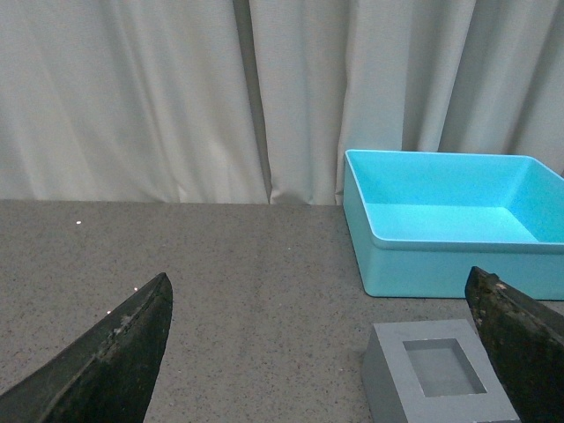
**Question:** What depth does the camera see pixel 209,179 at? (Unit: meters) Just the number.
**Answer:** 0.617

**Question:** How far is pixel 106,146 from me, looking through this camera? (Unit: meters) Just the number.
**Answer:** 0.563

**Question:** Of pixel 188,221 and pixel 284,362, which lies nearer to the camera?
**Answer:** pixel 284,362

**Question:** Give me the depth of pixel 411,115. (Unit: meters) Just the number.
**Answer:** 0.572

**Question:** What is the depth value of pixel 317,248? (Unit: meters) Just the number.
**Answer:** 0.534

